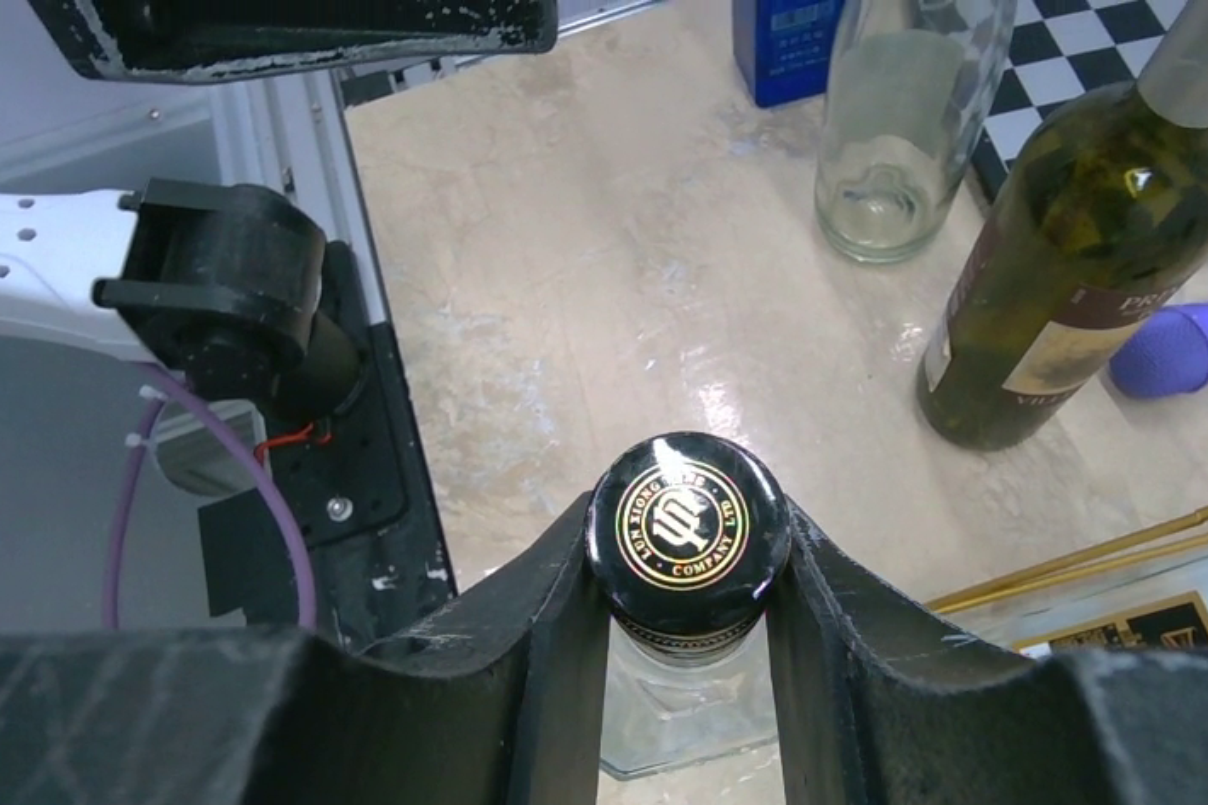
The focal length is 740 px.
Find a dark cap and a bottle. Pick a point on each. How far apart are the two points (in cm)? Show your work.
Dark cap: pixel (689, 540), depth ≈ 10.3 cm
Bottle: pixel (1115, 208), depth ≈ 23.4 cm
Difference across the image ≈ 15.9 cm
Depth difference = 23.4 − 10.3 = 13.1 cm
Distance = √(difference across the image² + depth difference²) = √(15.9² + 13.1²) = 20.6 cm
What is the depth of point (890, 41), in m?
0.323
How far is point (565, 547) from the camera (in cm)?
10.8
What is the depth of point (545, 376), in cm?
44.4
